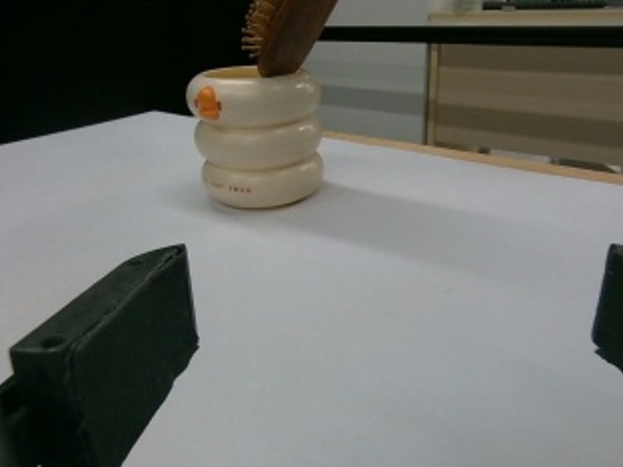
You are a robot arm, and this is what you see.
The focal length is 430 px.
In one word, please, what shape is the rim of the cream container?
Round

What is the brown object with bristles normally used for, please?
It is normally used for brushing hair.

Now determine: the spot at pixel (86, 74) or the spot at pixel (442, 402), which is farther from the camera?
The spot at pixel (86, 74)

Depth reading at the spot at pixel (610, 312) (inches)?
3.3 inches

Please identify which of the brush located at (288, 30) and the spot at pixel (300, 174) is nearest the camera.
The brush located at (288, 30)

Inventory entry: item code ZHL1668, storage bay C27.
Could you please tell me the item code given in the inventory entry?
The item code is ZHL1668.

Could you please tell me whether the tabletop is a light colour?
Yes, the tabletop is a light colour.

